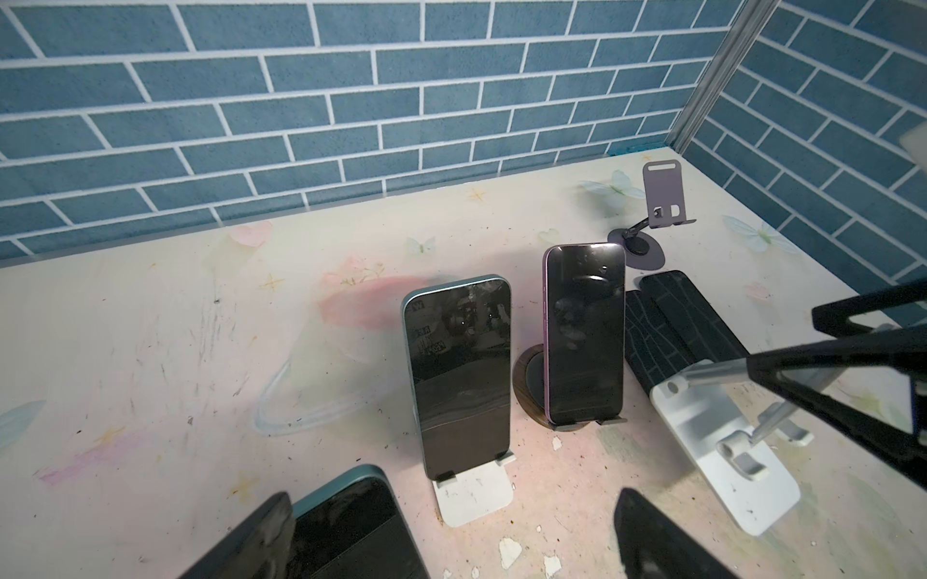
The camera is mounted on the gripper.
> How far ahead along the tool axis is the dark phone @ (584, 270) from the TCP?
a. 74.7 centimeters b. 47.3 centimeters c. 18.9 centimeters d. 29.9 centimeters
c.
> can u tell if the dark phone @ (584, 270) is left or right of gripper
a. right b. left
a.
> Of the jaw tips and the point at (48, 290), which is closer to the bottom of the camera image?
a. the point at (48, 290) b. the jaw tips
b.
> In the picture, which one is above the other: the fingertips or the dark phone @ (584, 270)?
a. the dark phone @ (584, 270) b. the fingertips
a.
